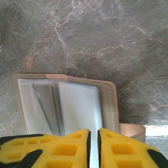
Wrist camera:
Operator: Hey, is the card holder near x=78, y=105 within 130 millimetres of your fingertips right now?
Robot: yes
